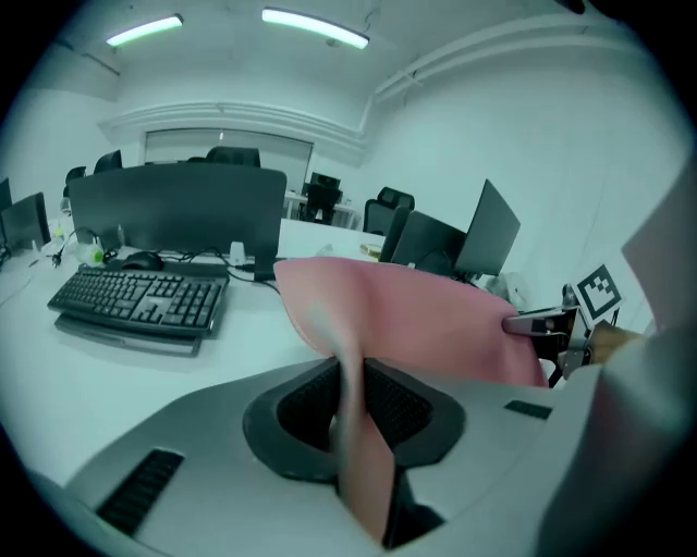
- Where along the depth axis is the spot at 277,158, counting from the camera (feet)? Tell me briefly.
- 8.4 ft.
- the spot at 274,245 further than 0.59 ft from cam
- yep
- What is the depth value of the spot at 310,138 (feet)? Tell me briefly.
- I'd estimate 8.2 ft.
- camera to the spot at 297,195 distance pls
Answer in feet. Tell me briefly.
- 8.6 ft, roughly.
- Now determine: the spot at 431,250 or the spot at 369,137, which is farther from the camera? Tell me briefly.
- The spot at 369,137, by depth.
